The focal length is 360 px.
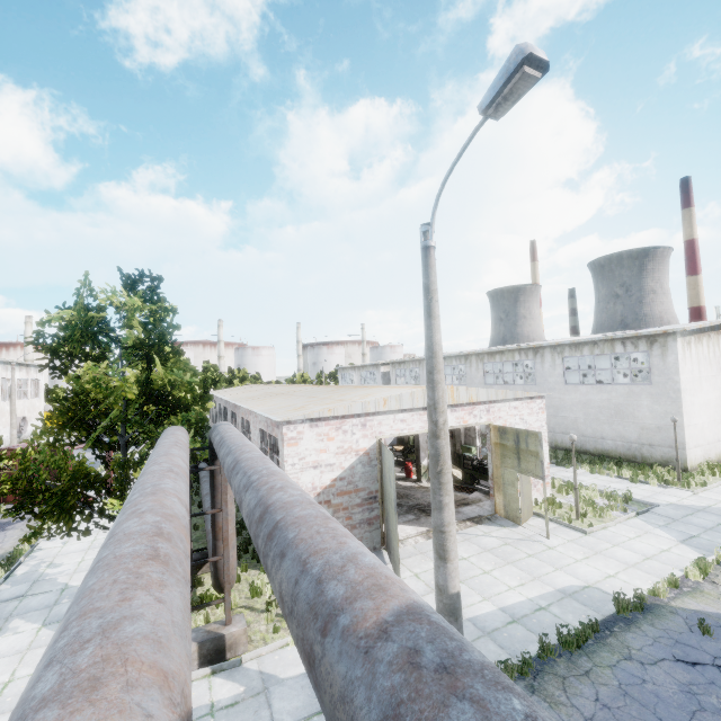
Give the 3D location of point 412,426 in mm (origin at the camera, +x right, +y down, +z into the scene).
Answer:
(2031, 2555, 13977)

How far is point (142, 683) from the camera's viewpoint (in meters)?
1.19

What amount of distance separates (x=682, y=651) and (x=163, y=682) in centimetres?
1129

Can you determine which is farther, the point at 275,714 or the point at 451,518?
the point at 275,714

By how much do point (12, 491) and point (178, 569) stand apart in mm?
8740

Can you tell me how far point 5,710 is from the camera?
721 cm

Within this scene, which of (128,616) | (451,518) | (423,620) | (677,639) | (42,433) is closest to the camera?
(423,620)

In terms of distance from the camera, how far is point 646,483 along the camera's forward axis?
18734 millimetres

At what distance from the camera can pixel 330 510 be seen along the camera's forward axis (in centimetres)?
1235

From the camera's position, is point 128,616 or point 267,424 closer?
point 128,616

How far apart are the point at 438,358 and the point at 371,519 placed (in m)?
8.88

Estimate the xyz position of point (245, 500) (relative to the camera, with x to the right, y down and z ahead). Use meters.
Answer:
(-1.08, 1.31, 3.38)

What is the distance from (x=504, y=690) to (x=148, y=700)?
1.10 m

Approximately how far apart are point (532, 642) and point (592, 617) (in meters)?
1.97

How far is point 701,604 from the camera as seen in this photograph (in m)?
9.32

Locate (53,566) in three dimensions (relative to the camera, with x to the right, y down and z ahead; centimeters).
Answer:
(-1111, 744, 1305)

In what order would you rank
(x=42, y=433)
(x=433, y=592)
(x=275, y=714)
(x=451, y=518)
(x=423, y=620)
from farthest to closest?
(x=433, y=592), (x=42, y=433), (x=275, y=714), (x=451, y=518), (x=423, y=620)

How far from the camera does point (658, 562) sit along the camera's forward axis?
1135cm

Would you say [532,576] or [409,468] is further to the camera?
[409,468]

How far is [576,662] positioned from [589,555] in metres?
5.22

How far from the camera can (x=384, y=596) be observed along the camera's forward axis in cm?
151

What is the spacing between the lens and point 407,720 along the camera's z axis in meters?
1.03

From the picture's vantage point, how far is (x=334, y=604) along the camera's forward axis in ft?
5.15
